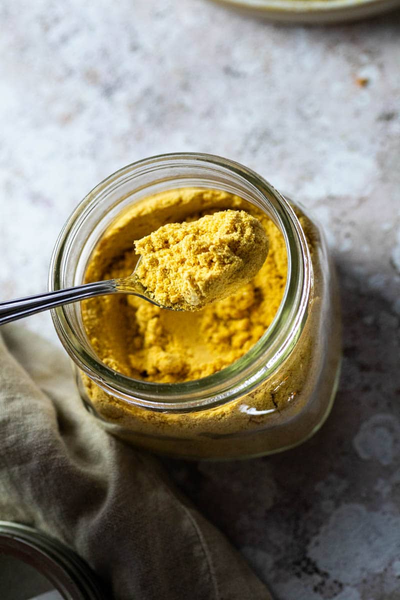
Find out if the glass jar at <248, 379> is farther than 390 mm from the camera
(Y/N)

N

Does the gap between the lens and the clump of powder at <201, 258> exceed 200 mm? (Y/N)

Y

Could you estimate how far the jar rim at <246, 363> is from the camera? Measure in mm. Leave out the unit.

277

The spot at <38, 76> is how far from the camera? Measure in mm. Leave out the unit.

406

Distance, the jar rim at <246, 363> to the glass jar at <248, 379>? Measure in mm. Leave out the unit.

7

